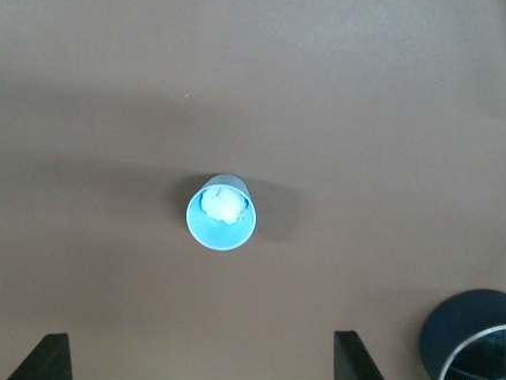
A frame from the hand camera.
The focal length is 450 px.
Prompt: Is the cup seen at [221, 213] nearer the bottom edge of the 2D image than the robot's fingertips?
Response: no

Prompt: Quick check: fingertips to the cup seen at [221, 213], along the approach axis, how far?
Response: 38.5 centimetres

